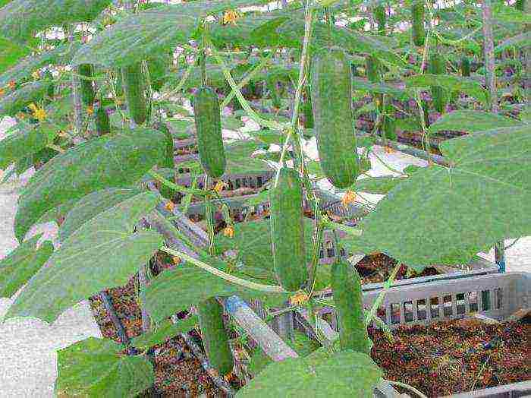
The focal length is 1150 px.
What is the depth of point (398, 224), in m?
1.131
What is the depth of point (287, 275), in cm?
120.7
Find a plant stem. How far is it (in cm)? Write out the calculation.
Position in the image: (225, 274)
Opposite edges: (160, 248), (287, 292)
Size in pixels = sqrt((287 - 160)^2 + (292 - 248)^2) = 134 px
Physical size: about 16.0 cm
Distance from the camera = focal length * physical size / size in pixels = 1150 * 16.0 / 134 = 137.3 cm
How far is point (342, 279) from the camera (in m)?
1.282
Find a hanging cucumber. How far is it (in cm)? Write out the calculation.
Position in the image: (334, 117)
Opposite edges: (328, 48), (341, 187)
Size in pixels = sqrt((341 - 328)^2 + (187 - 48)^2) = 140 px
Physical size: about 14.6 cm
Distance from the camera = focal length * physical size / size in pixels = 1150 * 14.6 / 140 = 119.9 cm
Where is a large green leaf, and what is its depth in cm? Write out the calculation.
Position in the image: (90, 260)
Opposite edges: (5, 317), (157, 201)
Size in pixels = sqrt((157 - 5)^2 + (317 - 201)^2) = 191 px
Physical size: about 21.0 cm
Distance from the camera = focal length * physical size / size in pixels = 1150 * 21.0 / 191 = 126.4 cm
